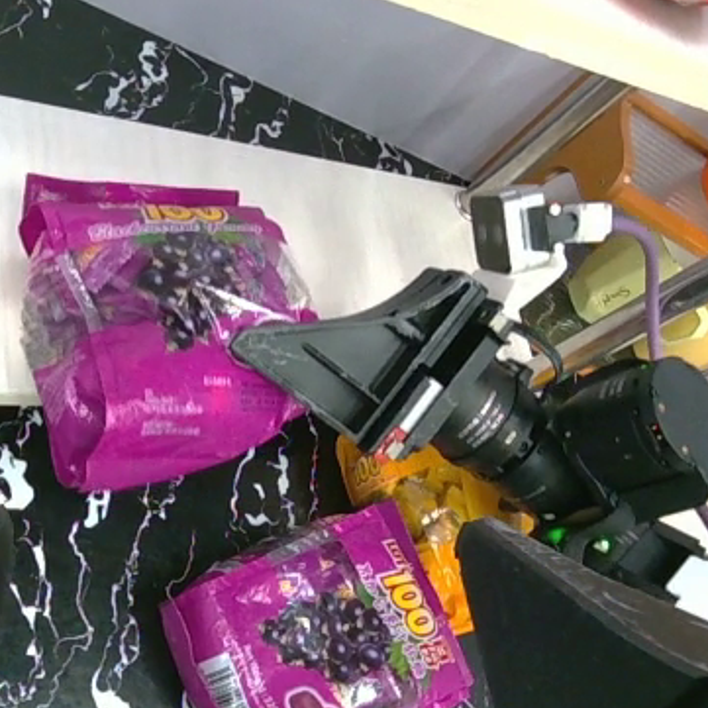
Relative to the jaws, the side-to-side position of the purple candy bag at (314, 646) is 0.037 m to the right.
Relative to the camera, the purple candy bag at (314, 646) sits at a depth of 0.424 m.
